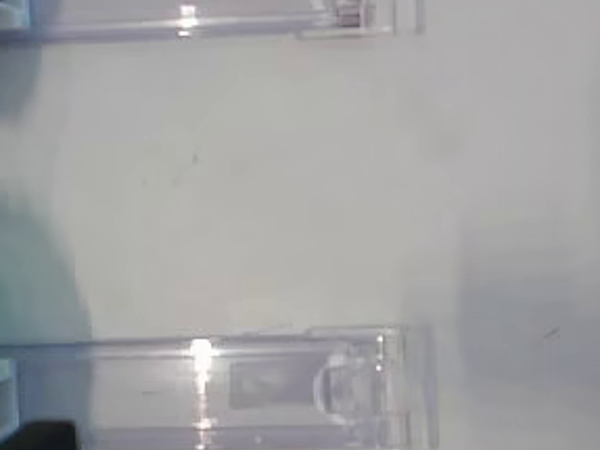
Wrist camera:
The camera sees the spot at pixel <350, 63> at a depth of 12.1 inches.
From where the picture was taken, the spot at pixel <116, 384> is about 12.5 inches away.
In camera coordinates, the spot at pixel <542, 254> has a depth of 11.7 inches.
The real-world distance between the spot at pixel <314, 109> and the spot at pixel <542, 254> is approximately 3.2 inches.
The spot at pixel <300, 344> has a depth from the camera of 12.2 inches.
